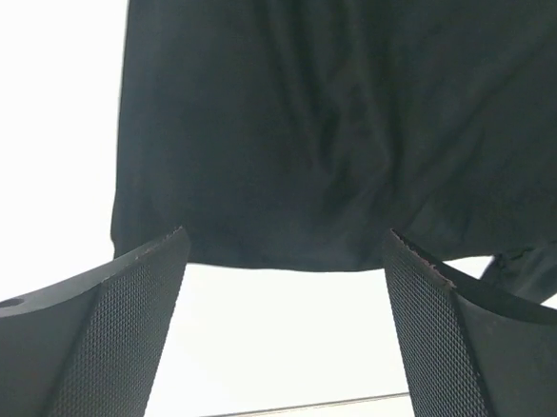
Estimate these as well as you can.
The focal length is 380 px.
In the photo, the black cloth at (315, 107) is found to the right of the gripper.
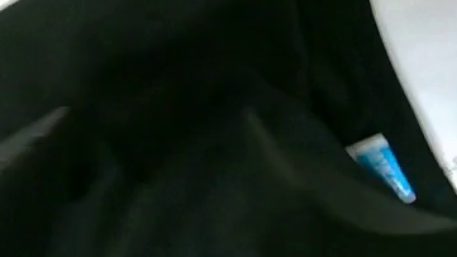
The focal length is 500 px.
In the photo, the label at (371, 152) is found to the right of the gripper.
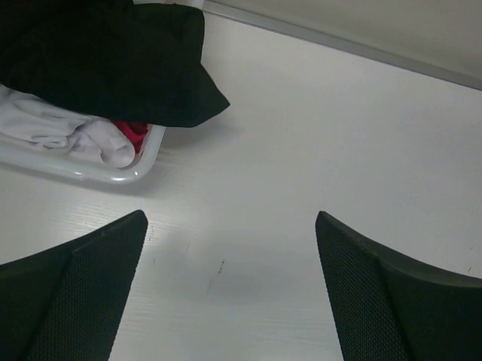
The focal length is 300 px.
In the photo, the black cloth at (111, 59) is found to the left of the gripper.
